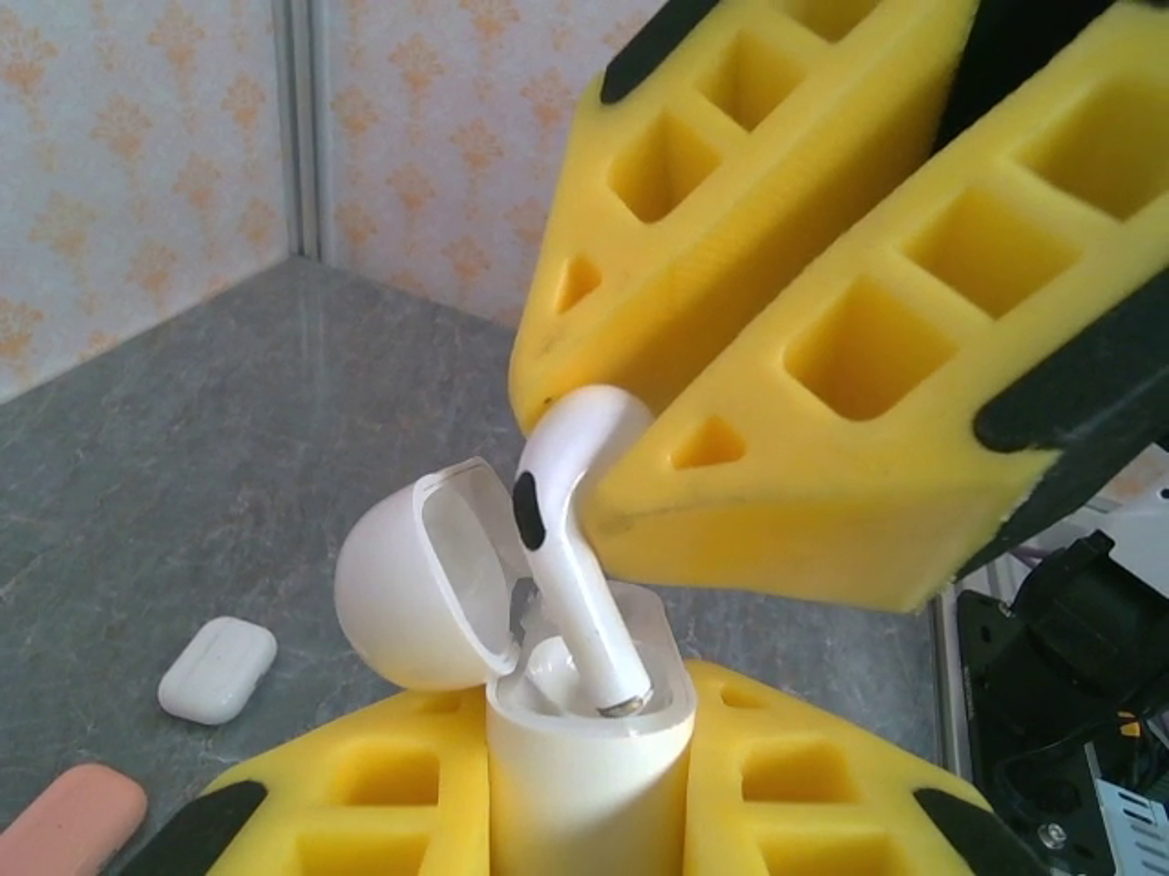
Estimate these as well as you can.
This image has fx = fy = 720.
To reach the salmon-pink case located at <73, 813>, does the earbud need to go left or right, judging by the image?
left

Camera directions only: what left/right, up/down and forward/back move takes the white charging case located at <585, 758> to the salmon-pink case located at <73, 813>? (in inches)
8.8 left, 5.5 down, 10.0 forward

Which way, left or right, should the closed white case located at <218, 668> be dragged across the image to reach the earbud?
right

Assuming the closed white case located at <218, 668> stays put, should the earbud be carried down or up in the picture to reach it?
down

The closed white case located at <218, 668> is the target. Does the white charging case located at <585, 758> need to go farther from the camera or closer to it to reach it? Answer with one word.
farther

